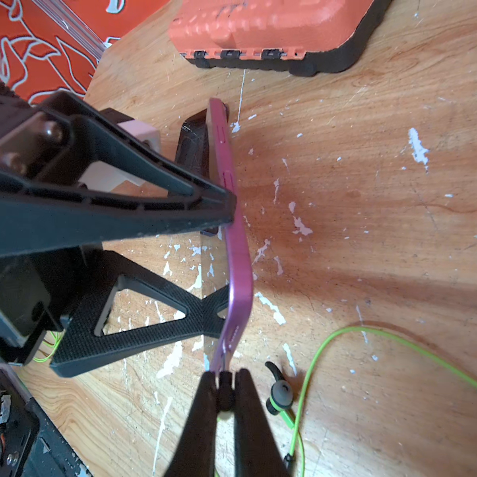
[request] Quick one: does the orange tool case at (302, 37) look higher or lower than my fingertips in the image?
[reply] higher
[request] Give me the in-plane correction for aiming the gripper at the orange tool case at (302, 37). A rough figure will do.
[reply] right 6 centimetres and up 12 centimetres
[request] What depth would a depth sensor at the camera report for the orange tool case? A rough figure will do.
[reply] 22 centimetres
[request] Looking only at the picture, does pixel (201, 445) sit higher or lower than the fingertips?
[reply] lower
